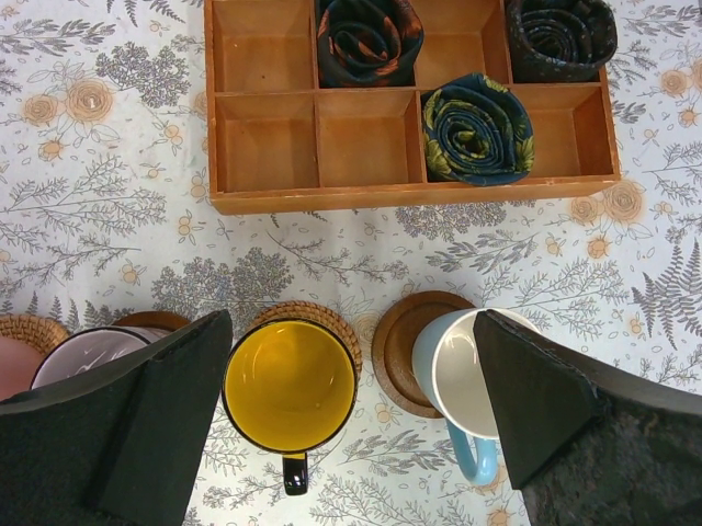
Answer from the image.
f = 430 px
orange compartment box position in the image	(x=263, y=143)
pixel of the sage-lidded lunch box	Not in frame
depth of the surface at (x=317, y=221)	387 millimeters
